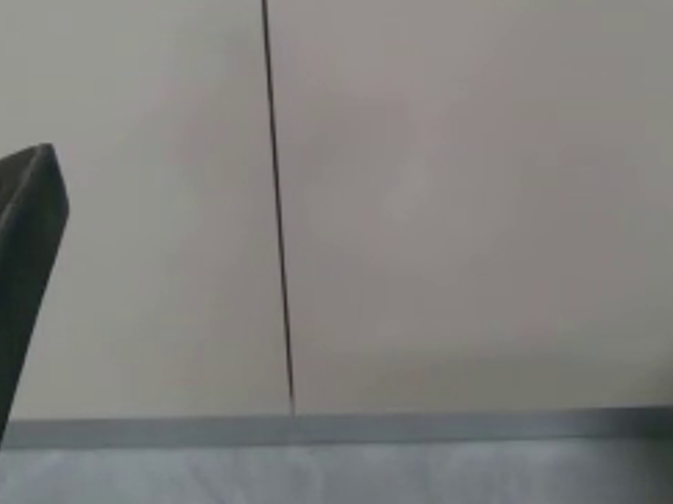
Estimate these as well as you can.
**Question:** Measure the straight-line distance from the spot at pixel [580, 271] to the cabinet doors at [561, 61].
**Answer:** 189 mm

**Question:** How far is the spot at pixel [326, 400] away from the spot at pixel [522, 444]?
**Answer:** 227 mm

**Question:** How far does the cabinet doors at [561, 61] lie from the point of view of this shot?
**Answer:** 564 mm

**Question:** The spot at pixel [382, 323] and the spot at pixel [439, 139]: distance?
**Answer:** 181 mm

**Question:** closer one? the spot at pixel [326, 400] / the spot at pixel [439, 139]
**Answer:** the spot at pixel [439, 139]

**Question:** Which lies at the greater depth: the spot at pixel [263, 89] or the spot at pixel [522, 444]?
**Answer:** the spot at pixel [522, 444]

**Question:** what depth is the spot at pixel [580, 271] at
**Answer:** 688 mm

